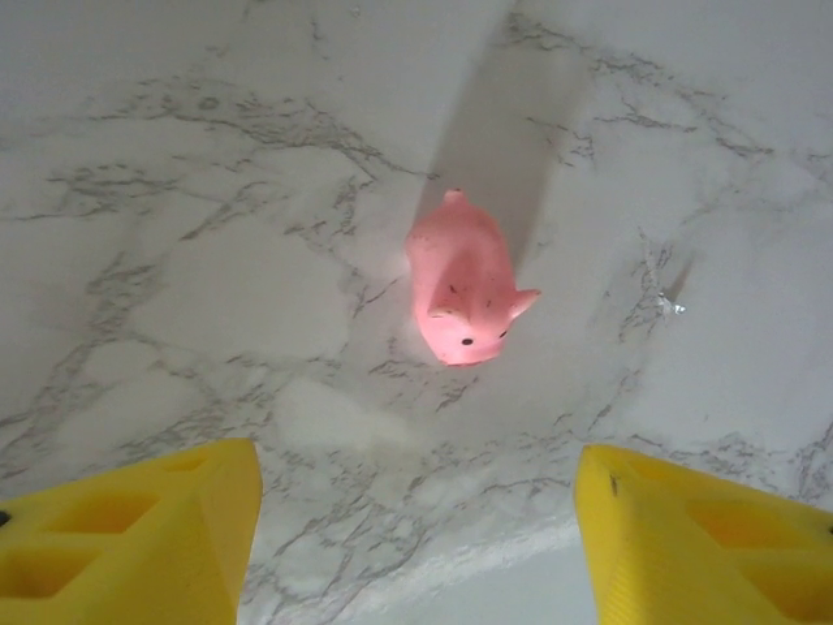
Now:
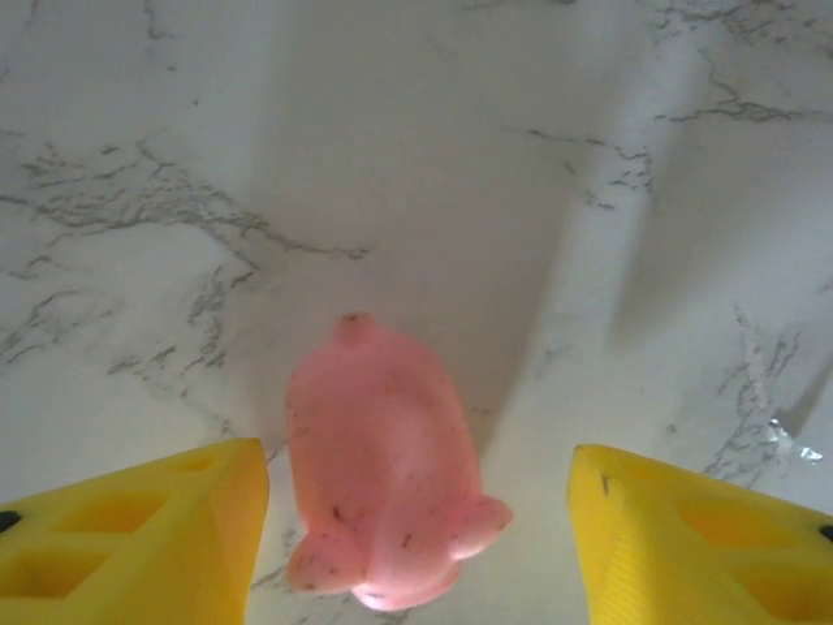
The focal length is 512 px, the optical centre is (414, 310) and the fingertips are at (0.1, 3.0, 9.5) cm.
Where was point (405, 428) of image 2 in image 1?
[486, 247]
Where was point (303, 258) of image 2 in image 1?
[402, 176]
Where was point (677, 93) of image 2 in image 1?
[605, 106]
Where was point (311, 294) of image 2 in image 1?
[406, 197]
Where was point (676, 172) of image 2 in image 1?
[605, 149]
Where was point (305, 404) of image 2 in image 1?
[433, 231]
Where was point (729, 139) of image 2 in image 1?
[633, 135]
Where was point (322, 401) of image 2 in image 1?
[441, 232]
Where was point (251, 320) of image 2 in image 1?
[371, 209]
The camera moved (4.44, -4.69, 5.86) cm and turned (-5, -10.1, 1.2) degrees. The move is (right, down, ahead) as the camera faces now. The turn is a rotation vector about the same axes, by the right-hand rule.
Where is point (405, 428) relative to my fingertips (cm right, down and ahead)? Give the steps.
Match in image 1: (486, 247)
Lens distortion: small
With the camera's turn undone = (486, 247) rotated by (5, 10.1, -1.2) degrees = (581, 195)
Shift in y = 195 − 428 = -233 px
Pixels from centre = 195 − 310 = -115 px
Depth = (focal length × move down − pixels from centre × move ahead) ÷ shift = (512 × (-4.69) − (-115) × 5.86) ÷ (-233) = (-2401.28 − (-673.9)) ÷ (-233) = -1727.38 ÷ (-233) = 7.4 cm
Right of the camera = (x − centre x) × depth ÷ focal length = (405 − 414) × 7.4 ÷ 512 = -0.1 cm
Down from the camera = (y − centre y) × depth ÷ focal length = (428 − 310) × 7.4 ÷ 512 = 1.7 cm
Offset = (right, down, depth) − fingertips = (-0.1, 1.7, 7.4) − (0.1, 3.0, 9.5) = (-0.2, -1.3, -2.1) cm
Between the fingers? no
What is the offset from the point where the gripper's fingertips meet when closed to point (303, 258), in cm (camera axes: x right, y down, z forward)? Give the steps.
Match in image 1: (402, 176)
Lens distortion: small
With the camera's turn undone = (402, 176) rotated by (5, 10.1, -1.2) degrees = (490, 124)
Shift in x = 490 − 303 = 187 px
Pixels from centre = 490 − 414 = 76 px
Depth = (focal length × move right − pixels from centre × move ahead) ÷ shift = (512 × 4.44 − 76 × 5.86) ÷ 187 = (2273.28 − 445.36) ÷ 187 = 1827.92 ÷ 187 = 9.8 cm
Right of the camera = (x − centre x) × depth ÷ focal length = (303 − 414) × 9.8 ÷ 512 = -2.1 cm
Down from the camera = (y − centre y) × depth ÷ focal length = (258 − 310) × 9.8 ÷ 512 = -1.0 cm
Offset = (right, down, depth) − fingertips = (-2.1, -1.0, 9.8) − (0.1, 3.0, 9.5) = (-2.2, -4.0, 0.3) cm
Between the fingers? no
